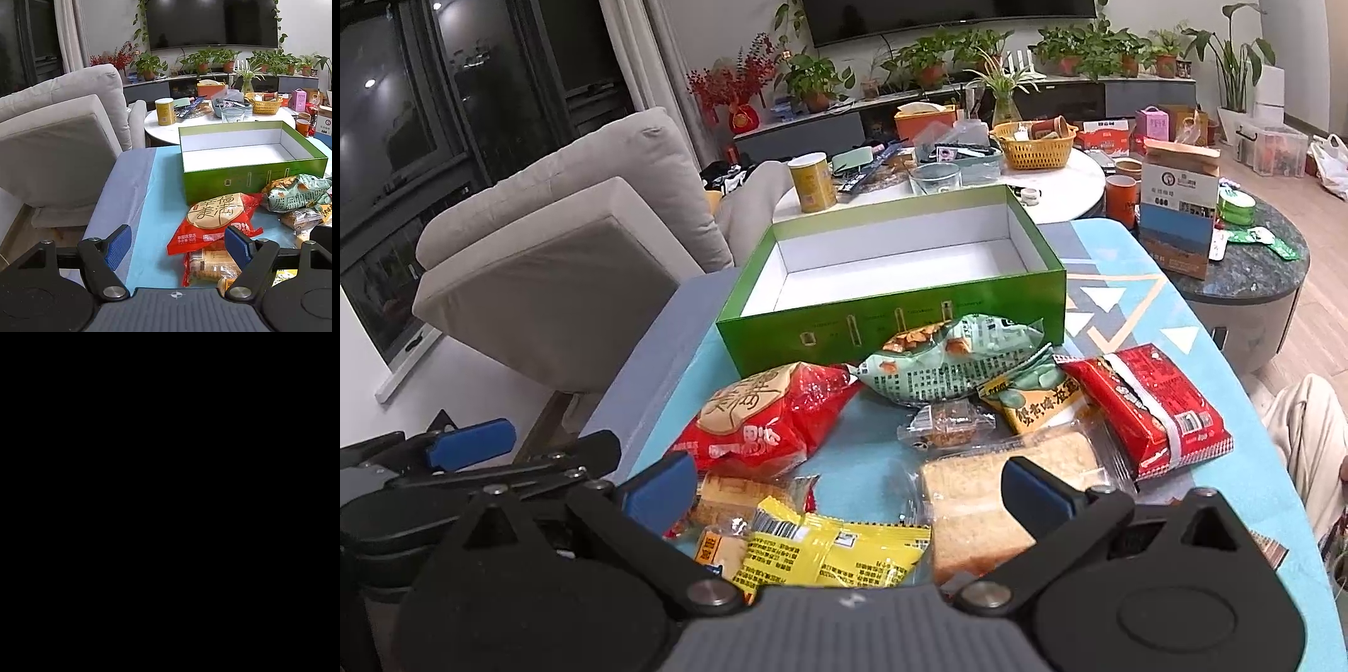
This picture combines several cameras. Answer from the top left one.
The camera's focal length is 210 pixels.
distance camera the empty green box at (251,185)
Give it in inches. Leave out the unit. 13.4
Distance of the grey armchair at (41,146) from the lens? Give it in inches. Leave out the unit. 20.2
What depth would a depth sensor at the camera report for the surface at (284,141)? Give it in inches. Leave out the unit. 19.0
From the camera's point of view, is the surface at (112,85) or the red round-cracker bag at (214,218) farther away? surface at (112,85)
